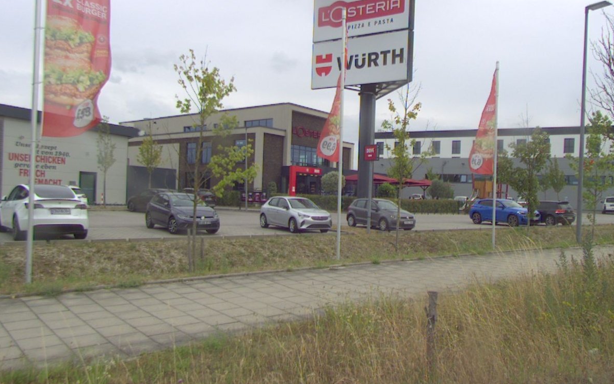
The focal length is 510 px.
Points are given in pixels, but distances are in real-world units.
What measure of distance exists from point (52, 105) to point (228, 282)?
512 centimetres

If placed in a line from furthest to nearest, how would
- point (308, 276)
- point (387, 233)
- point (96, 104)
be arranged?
point (387, 233) → point (96, 104) → point (308, 276)

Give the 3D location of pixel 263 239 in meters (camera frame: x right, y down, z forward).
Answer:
(-1.53, 1.63, 18.13)

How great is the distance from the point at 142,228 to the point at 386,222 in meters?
10.6

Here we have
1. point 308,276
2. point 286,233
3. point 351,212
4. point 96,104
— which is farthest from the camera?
point 351,212

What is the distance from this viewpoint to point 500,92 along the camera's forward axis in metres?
18.8

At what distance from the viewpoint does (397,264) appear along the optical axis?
999cm

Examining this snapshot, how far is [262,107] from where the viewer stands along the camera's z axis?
50.6m

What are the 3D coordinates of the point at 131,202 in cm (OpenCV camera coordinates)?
(-1084, 62, 3212)

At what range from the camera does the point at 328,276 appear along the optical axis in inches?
335

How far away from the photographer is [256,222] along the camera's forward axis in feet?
82.0

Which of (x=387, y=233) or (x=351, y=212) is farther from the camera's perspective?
(x=351, y=212)

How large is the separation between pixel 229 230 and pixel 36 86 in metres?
11.2

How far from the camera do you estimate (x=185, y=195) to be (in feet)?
42.0

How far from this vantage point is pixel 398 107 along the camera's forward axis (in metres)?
16.8

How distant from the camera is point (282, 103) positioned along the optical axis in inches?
1928

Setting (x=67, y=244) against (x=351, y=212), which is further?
(x=351, y=212)

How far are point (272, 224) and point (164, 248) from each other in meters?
9.30

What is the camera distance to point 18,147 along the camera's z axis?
33621mm

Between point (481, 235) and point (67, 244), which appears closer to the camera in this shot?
point (67, 244)

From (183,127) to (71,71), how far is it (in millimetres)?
49867

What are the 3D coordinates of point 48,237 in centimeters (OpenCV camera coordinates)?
(-783, 134, 1574)

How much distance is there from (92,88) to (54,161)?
27884mm
